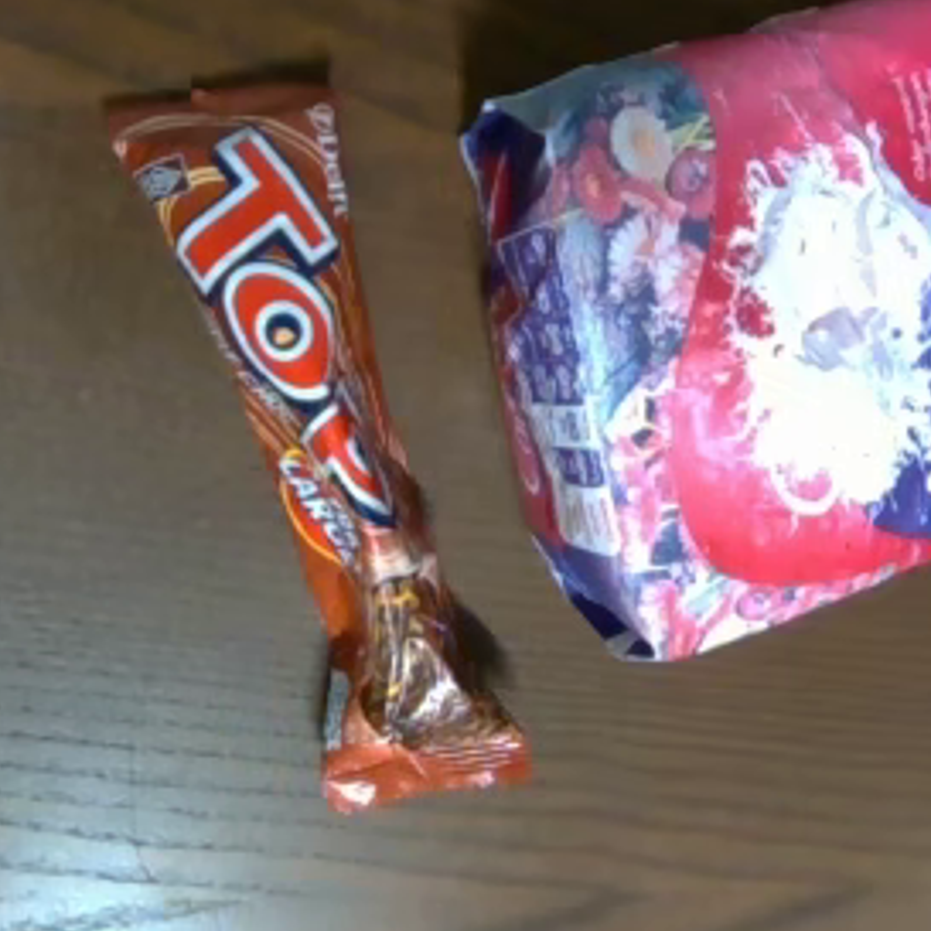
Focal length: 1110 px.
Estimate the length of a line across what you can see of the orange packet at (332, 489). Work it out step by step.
Physical size ≈ 17.0 cm
Endpoints: (214, 93), (423, 792)
Size in pixels = √((423 - 214)² + (792 - 93)²) = 730 px
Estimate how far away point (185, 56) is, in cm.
24.9
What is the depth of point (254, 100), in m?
0.246
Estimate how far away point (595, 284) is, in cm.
22.7
